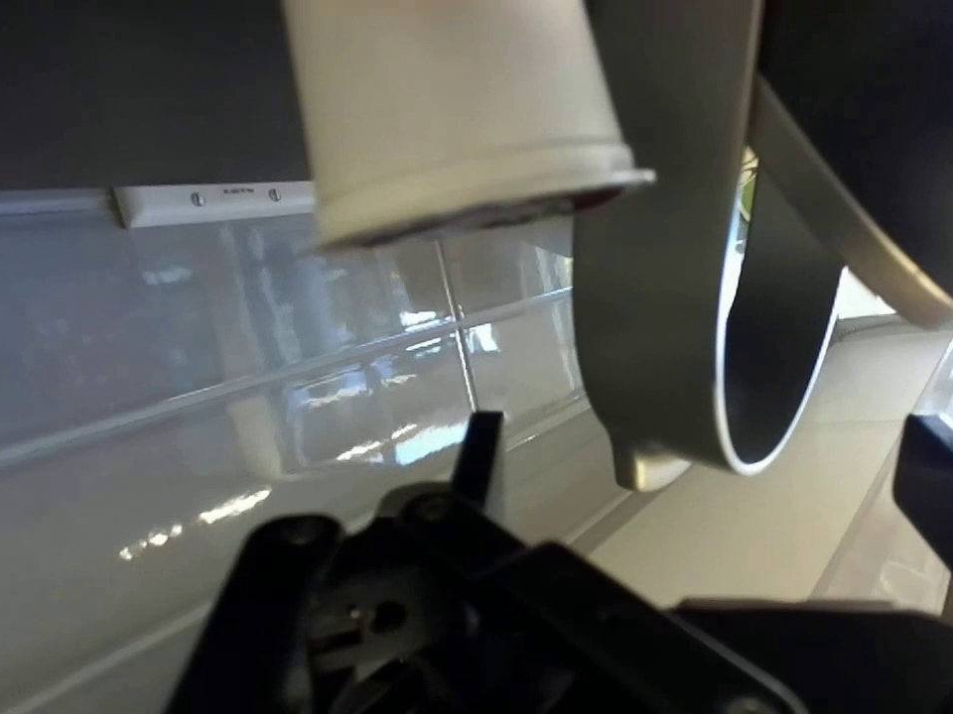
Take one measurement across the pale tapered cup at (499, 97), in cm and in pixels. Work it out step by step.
Real size ≈ 3.9 cm
Edge pixels: (304, 127), (606, 82)
Size in the image = √((606 − 304)² + (127 − 82)²) = 305 px
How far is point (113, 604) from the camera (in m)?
0.335
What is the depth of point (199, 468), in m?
0.369
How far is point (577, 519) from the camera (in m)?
0.630
